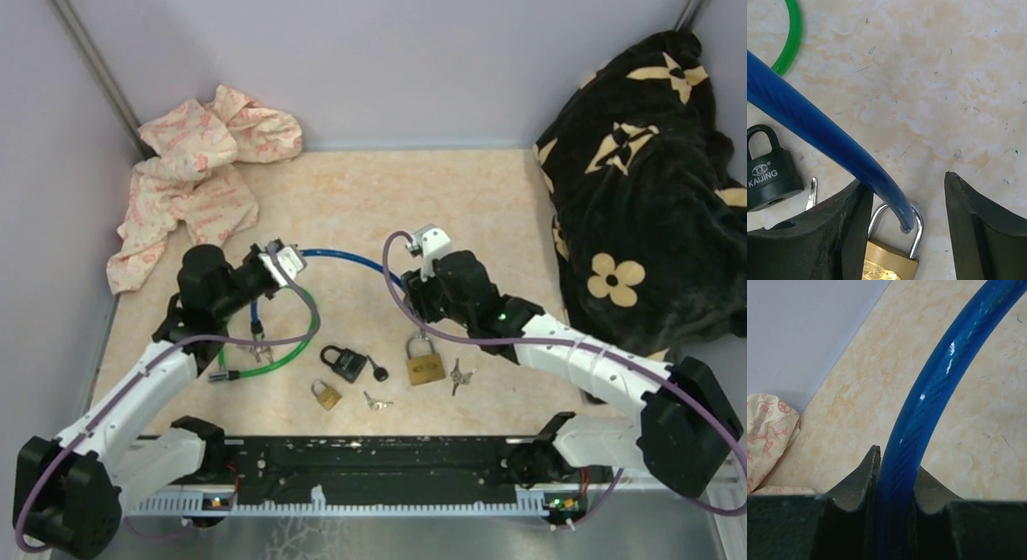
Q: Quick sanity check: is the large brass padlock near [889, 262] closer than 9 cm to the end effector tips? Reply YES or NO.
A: NO.
